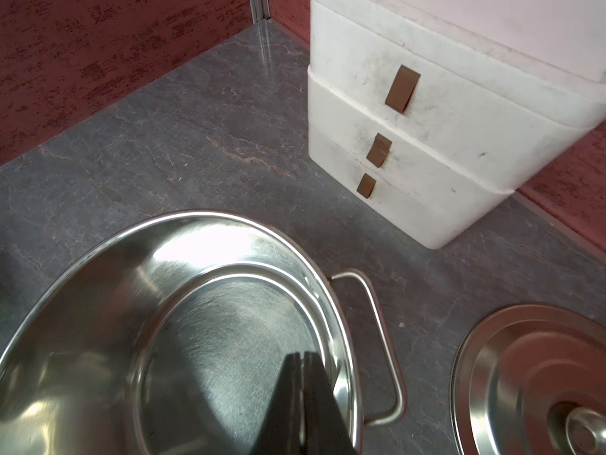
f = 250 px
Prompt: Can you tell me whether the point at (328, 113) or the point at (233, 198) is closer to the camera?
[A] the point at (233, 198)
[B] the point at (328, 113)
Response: [B] the point at (328, 113)

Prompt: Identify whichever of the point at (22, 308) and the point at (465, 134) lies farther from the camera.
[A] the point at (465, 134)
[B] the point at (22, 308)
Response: [B] the point at (22, 308)

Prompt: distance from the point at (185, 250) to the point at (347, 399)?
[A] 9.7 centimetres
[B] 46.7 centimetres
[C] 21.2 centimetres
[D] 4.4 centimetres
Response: [C] 21.2 centimetres

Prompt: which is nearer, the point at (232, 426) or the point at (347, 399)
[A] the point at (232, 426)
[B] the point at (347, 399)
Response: [B] the point at (347, 399)

